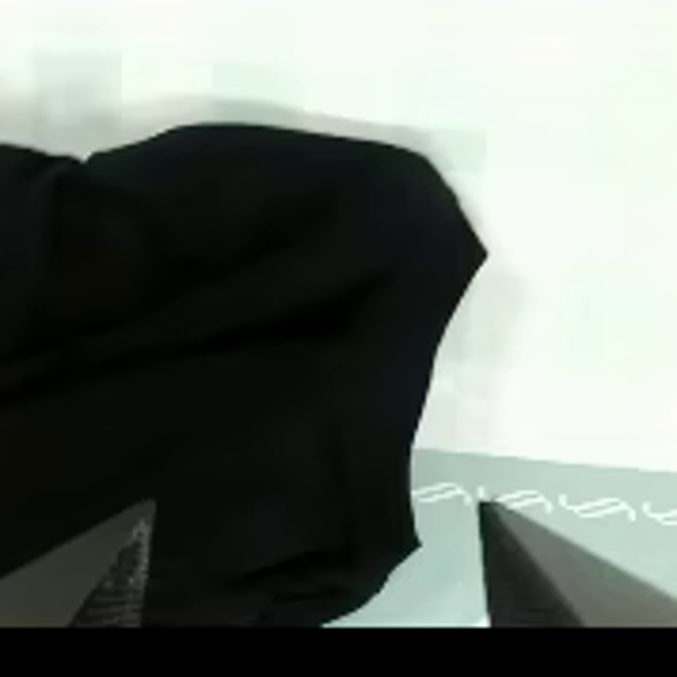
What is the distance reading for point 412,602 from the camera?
414 mm

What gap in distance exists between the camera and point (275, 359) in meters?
0.392

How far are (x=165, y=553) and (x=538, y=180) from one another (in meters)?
0.240

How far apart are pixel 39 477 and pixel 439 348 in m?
0.190

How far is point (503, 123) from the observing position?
378 millimetres

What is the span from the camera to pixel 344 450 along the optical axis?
397 millimetres

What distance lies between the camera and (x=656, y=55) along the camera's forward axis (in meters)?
0.369

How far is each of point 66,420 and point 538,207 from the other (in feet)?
0.752

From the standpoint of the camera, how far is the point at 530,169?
0.380 m

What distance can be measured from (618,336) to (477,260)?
0.071 meters

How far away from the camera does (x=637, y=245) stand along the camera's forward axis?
1.256 feet

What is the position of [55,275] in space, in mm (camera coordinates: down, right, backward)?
(-28, -124, -379)

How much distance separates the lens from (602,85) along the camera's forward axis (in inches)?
14.68

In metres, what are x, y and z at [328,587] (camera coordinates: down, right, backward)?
(0.116, -0.004, -0.405)

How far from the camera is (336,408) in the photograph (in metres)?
0.394

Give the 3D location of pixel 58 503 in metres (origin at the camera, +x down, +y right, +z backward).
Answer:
(0.076, -0.128, -0.393)

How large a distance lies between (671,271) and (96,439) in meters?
0.264

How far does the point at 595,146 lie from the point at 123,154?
0.204 metres
